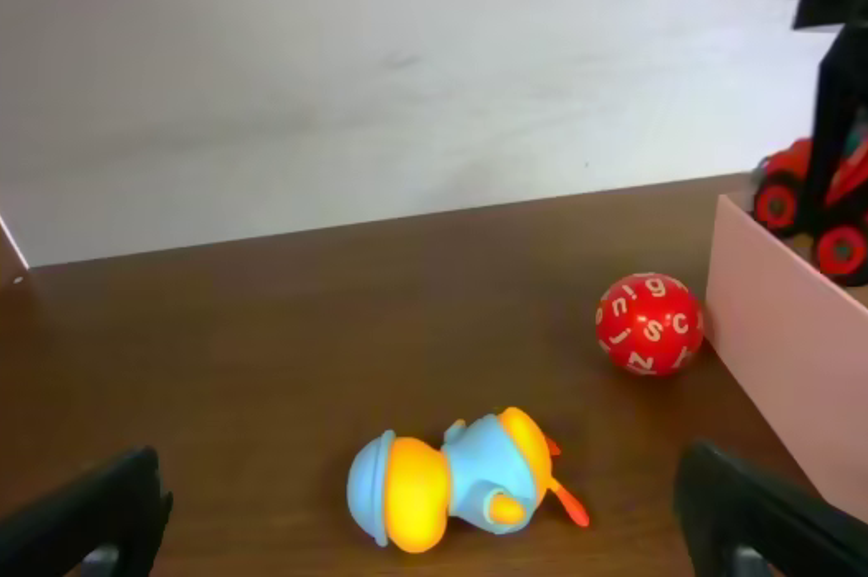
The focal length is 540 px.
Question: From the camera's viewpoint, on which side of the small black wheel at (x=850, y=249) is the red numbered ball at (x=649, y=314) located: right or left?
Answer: left

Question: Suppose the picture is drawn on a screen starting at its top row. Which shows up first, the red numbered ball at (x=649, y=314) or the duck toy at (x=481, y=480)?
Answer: the red numbered ball

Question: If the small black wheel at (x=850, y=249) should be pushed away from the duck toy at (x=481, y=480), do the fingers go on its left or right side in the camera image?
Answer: left

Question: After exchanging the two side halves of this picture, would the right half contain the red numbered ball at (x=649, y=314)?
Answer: no

